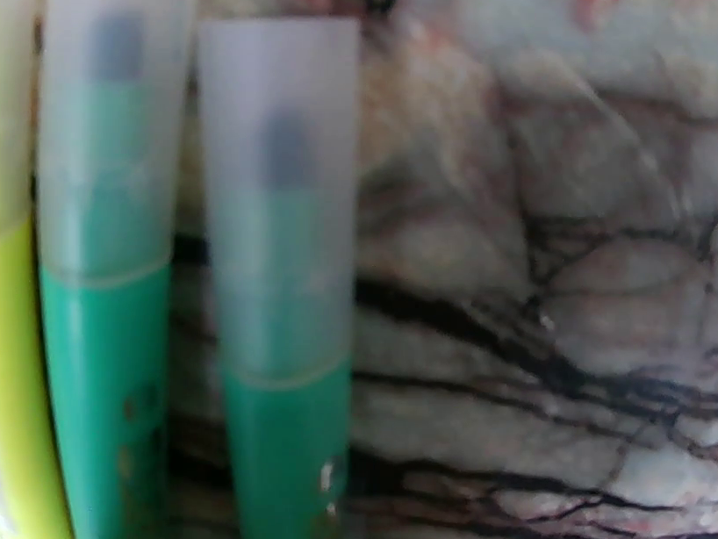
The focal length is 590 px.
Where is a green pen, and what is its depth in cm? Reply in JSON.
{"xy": [278, 82], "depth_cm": 5.1}
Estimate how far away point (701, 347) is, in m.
0.073
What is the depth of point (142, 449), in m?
0.068
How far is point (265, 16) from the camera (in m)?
0.059
